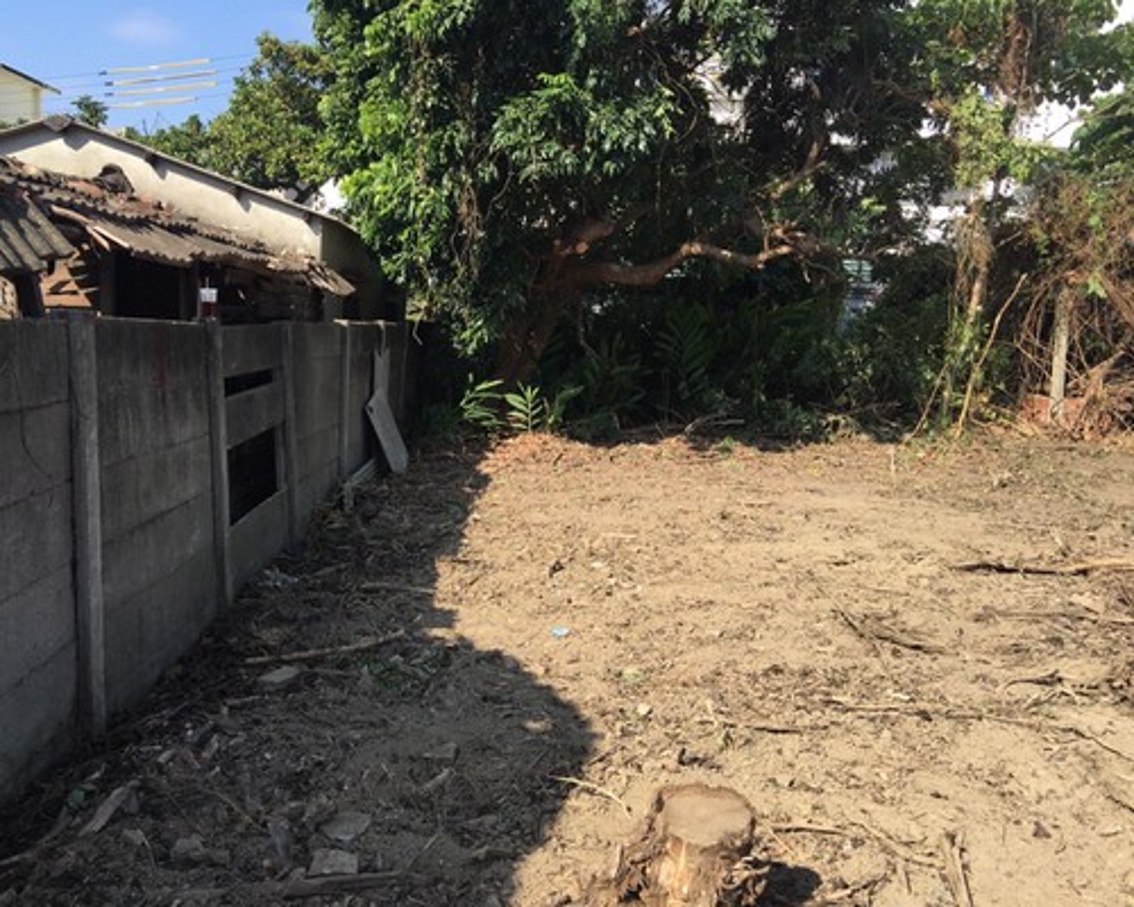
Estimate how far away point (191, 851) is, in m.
2.936
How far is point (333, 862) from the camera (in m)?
2.910
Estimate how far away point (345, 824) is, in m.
3.146
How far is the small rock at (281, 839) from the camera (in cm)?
303.7
